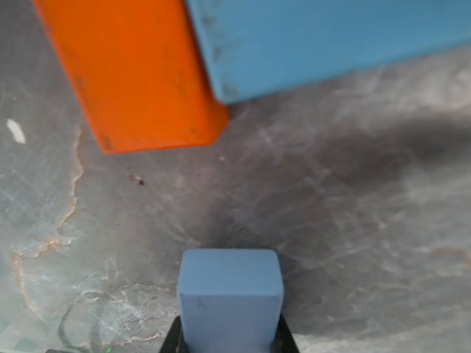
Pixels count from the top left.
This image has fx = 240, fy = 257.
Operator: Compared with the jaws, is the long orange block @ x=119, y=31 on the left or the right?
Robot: Left.
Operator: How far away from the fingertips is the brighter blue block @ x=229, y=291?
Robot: 3.9cm.
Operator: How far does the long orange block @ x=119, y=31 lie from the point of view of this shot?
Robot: 4.0cm.
